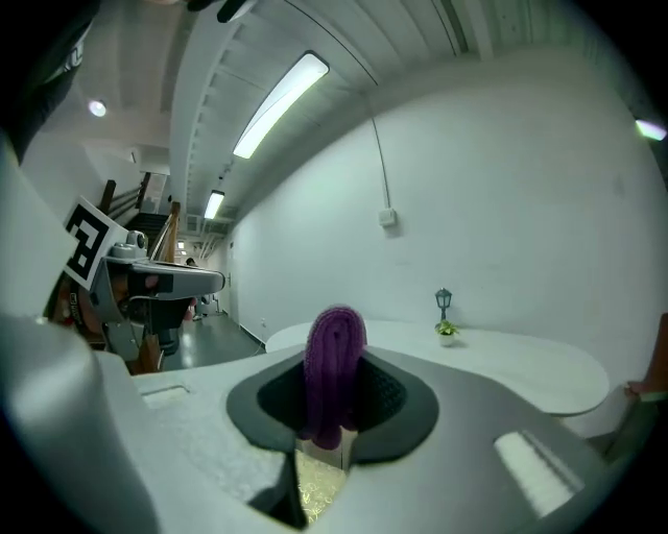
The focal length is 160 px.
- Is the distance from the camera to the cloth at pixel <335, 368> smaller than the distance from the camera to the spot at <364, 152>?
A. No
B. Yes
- B
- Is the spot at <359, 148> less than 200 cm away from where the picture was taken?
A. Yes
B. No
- A
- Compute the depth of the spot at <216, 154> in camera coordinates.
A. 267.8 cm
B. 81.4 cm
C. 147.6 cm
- C
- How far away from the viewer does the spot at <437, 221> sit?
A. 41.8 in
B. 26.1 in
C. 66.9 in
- B
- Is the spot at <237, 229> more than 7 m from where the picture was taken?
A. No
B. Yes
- A
